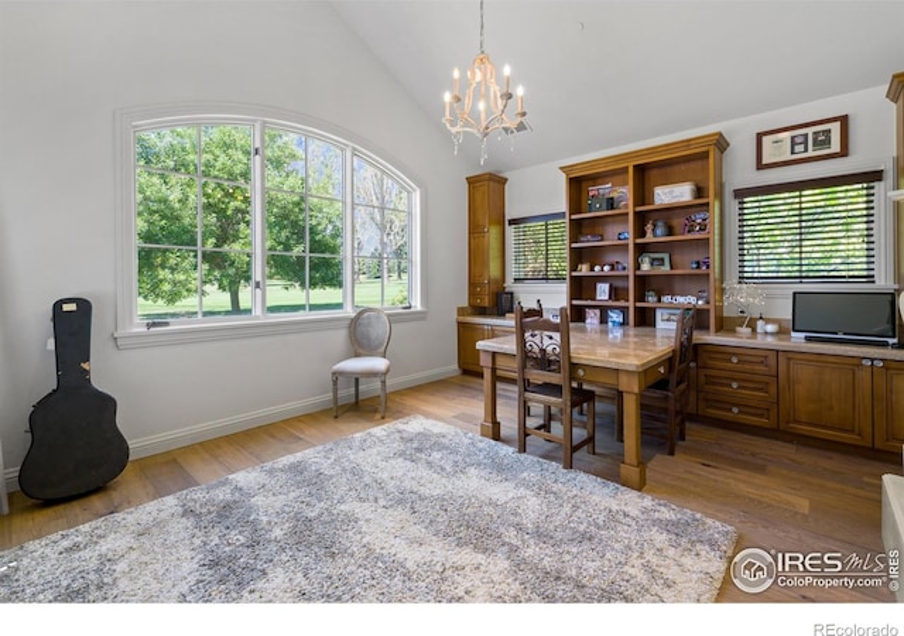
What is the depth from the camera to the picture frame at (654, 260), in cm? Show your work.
Edges: (637, 261), (671, 261)
True size parallel to the image plane ≈ 32.2 cm
Size in the image = 671 - 637 = 34 px
Focal length ≈ 410 px
Depth = focal length · true size / size in the image = 410 · 32.2 / 34 = 388.3 cm
